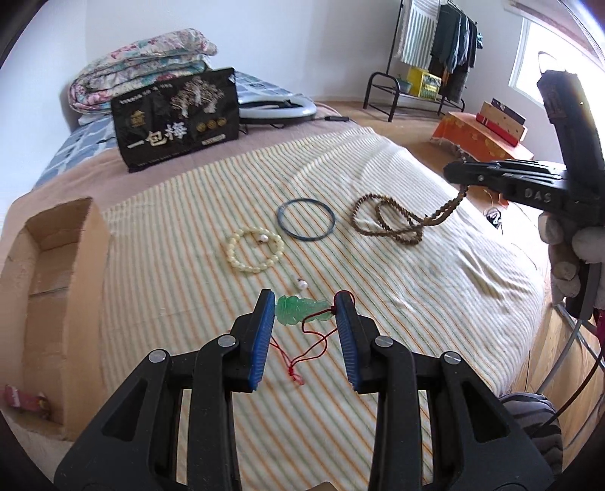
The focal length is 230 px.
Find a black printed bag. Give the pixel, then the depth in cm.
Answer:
(178, 117), 32.9 cm

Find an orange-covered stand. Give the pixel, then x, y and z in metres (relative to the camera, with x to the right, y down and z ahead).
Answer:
(480, 136), at (1.188, -0.682, 1.113)

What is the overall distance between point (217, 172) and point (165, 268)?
0.178 m

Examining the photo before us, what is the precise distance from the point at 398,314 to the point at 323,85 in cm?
205.9

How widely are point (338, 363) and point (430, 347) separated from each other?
0.312 feet

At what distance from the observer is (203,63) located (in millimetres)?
796

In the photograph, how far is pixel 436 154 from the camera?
1.350 metres

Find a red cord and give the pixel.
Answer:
(303, 355)

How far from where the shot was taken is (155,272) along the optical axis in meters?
0.207

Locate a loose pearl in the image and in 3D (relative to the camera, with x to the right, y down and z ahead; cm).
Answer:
(301,284), at (-0.1, 4.4, 22.0)

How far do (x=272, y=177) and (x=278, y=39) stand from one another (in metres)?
1.635

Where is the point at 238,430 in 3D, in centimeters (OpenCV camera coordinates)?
(-4.9, 14.5, 12.7)

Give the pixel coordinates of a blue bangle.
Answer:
(305, 218)

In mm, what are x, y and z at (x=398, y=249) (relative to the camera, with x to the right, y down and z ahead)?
(116, 13, 268)

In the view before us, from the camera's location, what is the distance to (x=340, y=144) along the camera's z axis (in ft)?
1.430

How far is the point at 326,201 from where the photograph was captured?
12.19 inches

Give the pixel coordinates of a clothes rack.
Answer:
(435,49)

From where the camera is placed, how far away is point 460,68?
144.3cm

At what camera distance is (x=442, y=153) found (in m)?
1.380

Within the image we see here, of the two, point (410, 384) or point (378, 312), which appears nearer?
point (410, 384)

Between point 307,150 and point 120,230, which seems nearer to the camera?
point 120,230

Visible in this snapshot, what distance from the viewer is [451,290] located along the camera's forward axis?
231 mm

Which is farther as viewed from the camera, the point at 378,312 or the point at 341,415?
the point at 378,312
